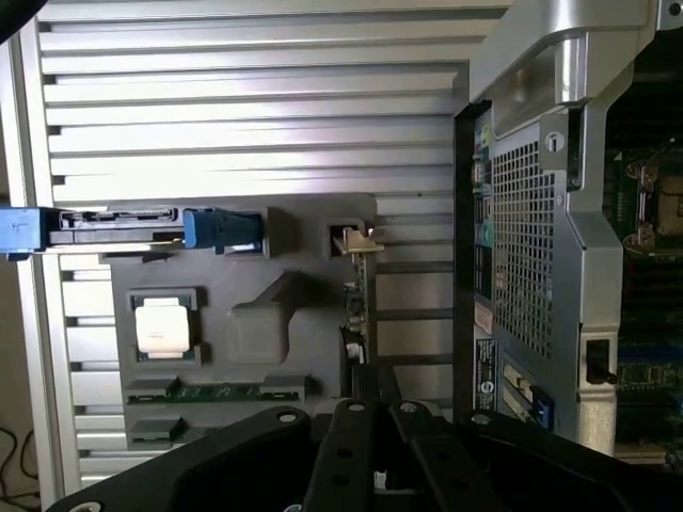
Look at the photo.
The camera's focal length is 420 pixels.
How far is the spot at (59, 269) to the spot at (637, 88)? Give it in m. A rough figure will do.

Around 0.48 meters.

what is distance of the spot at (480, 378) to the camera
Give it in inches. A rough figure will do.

Around 13 inches.

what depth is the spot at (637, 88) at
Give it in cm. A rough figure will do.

Around 31 centimeters.

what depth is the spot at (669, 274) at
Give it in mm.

Around 322 millimeters.

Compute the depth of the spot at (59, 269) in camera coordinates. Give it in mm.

Around 351 millimeters.

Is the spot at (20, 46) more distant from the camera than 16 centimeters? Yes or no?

Yes.

